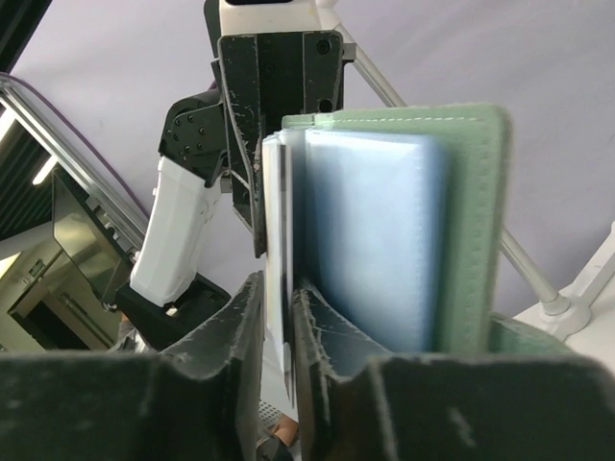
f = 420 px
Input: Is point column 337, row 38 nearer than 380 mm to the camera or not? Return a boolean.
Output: True
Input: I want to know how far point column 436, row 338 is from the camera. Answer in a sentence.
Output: The camera's distance to point column 436, row 338 comes out to 93 mm.
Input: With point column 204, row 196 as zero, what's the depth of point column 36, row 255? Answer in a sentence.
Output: The extra depth of point column 36, row 255 over point column 204, row 196 is 4372 mm.
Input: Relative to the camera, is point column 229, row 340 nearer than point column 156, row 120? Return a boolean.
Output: True
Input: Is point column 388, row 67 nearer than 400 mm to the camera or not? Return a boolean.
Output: False
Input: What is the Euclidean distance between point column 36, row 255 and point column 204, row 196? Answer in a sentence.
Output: The distance of point column 36, row 255 from point column 204, row 196 is about 5404 mm.
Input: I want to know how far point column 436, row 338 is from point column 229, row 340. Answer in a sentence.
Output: Point column 229, row 340 lies at a distance from point column 436, row 338 of about 45 mm.
